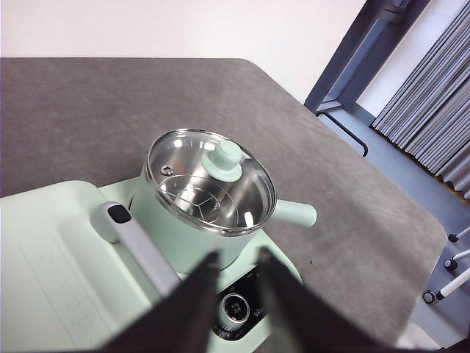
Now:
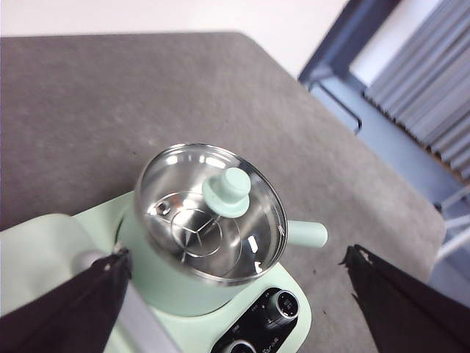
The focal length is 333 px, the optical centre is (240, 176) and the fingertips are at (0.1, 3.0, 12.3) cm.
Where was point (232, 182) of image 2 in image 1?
[225, 149]
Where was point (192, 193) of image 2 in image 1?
[193, 177]
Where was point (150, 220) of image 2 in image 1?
[158, 183]
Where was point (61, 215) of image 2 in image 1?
[84, 182]
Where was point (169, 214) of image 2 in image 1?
[175, 189]
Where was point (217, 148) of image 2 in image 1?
[215, 135]
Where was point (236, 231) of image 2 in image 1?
[231, 203]
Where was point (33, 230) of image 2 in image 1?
[60, 189]
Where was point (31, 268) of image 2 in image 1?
[59, 215]
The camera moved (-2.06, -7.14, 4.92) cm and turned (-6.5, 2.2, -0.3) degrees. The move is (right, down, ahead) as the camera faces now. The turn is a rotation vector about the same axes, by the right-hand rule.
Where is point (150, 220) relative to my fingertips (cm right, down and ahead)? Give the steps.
Same point in image 1: (158, 183)
Lens distortion: small
Without the rotation = (158, 183) rotated by (6.5, -2.2, 0.3) degrees = (144, 145)
Shift in y = 145 - 220 = -75 px
Pixels from centre = 145 - 176 = -31 px
Depth = (focal length * move down - pixels from centre * move ahead) / shift = (333 * (-7.14) - (-31) * 4.92) / (-75) = (-2377.62 - (-152.52)) / (-75) = -2225.1 / (-75) = 29.7 cm
Right of the camera = (x - centre x) * depth / focal length = (150 - 240) * 29.7 / 333 = -8.0 cm
Down from the camera = (y - centre y) * depth / focal length = (220 - 176) * 29.7 / 333 = 3.9 cm
Offset = (right, down, depth) - fingertips = (-8.0, 3.9, 29.7) - (0.1, 3.0, 12.3) = (-8.1, 0.9, 17.4) cm
Would the fingertips close on that exact spot? no
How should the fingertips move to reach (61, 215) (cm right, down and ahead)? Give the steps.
Same point in image 1: (84, 182)
Lens distortion: small
Without the rotation = (84, 182) rotated by (6.5, -2.2, 0.3) degrees = (67, 143)
Shift in y = 143 - 215 = -72 px
Pixels from centre = 143 - 176 = -33 px
Depth = (focal length * move down - pixels from centre * move ahead) / shift = (333 * (-7.14) - (-33) * 4.92) / (-72) = (-2377.62 - (-162.36)) / (-72) = -2215.26 / (-72) = 30.8 cm
Right of the camera ≈ -16.4 cm
Down from the camera ≈ 3.5 cm
Offset = (right, down, depth) - fingertips = (-16.4, 3.5, 30.8) - (0.1, 3.0, 12.3) = (-16.5, 0.5, 18.5) cm
Would the fingertips close on that exact spot? no
